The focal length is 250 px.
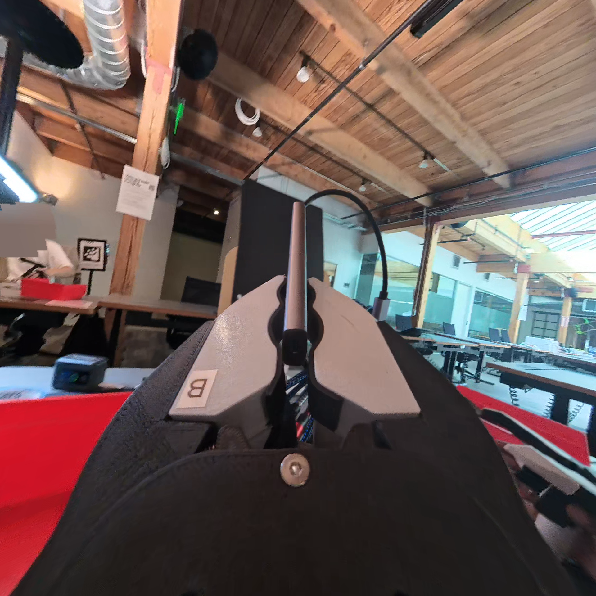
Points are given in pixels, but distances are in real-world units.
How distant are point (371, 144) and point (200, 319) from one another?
143.74 inches

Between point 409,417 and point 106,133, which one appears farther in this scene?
point 106,133

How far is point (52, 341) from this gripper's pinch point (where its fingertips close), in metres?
3.231

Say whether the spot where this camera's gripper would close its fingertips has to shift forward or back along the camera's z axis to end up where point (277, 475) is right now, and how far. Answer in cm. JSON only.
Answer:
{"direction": "back", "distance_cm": 10.6}

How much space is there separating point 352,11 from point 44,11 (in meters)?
2.186

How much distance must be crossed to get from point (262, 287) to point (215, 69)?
3664 mm

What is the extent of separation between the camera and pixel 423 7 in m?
1.661

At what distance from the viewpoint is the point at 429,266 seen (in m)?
4.914

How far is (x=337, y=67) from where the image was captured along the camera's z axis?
2.673 m

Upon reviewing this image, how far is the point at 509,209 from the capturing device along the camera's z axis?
12.734 ft

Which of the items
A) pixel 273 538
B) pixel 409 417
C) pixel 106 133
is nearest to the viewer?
pixel 273 538

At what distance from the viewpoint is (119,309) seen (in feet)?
5.876

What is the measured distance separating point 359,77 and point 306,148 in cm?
153.9

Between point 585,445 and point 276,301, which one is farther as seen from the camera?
point 585,445

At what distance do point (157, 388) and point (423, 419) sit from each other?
0.243 ft

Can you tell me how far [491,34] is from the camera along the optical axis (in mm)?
2129

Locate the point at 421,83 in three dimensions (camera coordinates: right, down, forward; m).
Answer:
(1.273, -2.212, 2.573)

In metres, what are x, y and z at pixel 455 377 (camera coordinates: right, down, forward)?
(2.757, 1.393, 4.376)

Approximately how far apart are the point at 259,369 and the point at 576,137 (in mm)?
4904

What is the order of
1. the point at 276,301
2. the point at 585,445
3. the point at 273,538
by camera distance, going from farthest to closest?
the point at 585,445 > the point at 276,301 > the point at 273,538

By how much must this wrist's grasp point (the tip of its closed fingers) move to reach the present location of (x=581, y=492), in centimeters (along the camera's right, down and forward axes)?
(25.9, 18.2, 7.2)

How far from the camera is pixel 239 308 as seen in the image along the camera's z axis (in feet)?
0.367

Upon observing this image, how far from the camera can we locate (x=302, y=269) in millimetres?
115

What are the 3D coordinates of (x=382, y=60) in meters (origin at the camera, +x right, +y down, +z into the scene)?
(0.774, -2.161, 2.280)

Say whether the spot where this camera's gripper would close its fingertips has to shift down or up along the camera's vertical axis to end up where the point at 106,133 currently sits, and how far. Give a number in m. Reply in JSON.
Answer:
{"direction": "up", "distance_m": 2.982}

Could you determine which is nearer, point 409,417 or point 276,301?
point 409,417

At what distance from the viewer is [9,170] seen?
478 mm
